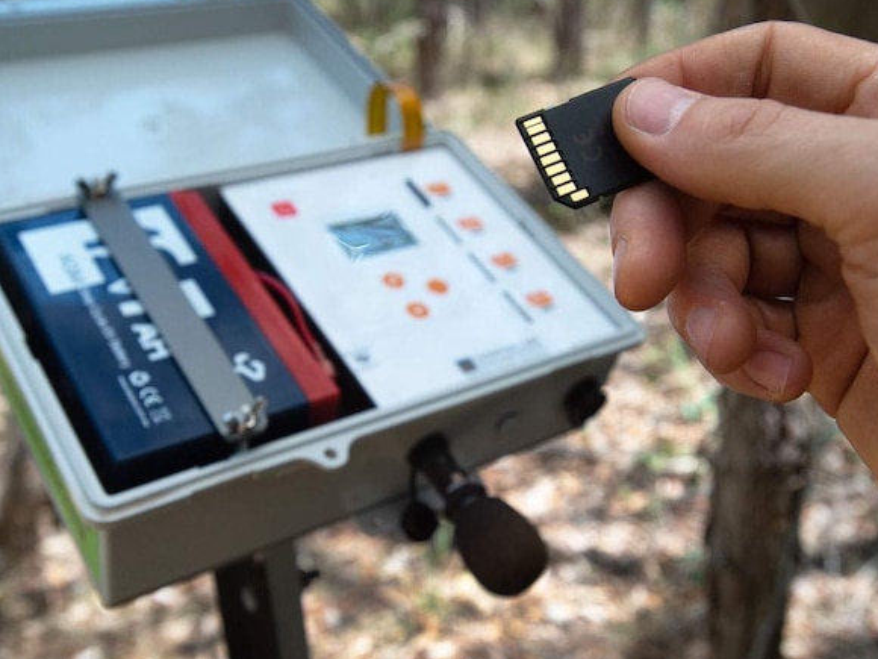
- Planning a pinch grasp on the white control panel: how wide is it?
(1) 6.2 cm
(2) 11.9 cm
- 2
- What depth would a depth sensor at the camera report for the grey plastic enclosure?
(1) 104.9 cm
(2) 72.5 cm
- 2
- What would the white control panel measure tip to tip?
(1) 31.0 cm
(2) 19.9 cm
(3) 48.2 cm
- 2
